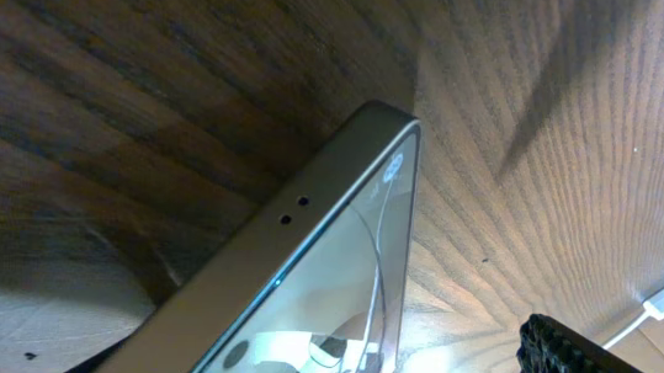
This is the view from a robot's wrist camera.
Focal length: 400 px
nearest to cam (point [85, 346]|point [396, 57]): point [396, 57]
point [631, 102] range from camera: 113 mm
point [364, 181] → point [263, 292] length: 24 mm
viewer distance to point [364, 181]: 67 mm
closest to lens, point [538, 83] or point [263, 292]: point [263, 292]
point [234, 136] z distance from camera: 66 mm
dist point [234, 136] to point [538, 83]: 69 mm
